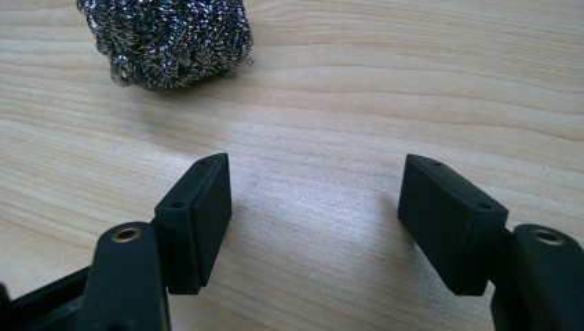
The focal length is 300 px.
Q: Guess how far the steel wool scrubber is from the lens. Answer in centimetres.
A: 10.0
